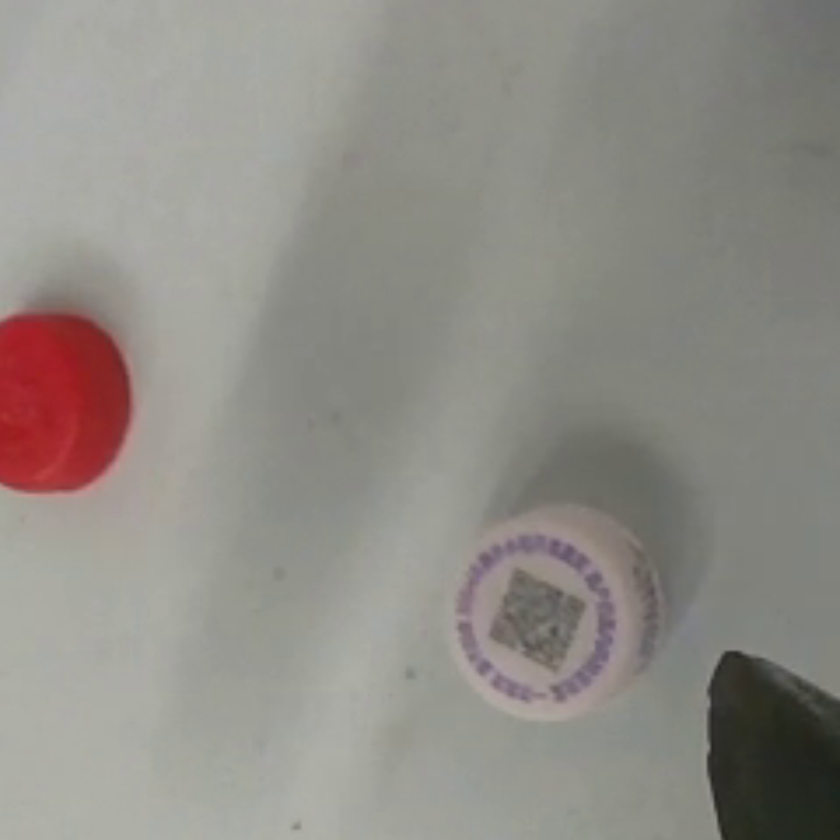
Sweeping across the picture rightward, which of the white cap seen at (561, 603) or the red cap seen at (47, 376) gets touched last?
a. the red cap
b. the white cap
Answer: b
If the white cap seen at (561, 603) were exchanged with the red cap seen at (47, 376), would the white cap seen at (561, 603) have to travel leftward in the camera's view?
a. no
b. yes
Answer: b
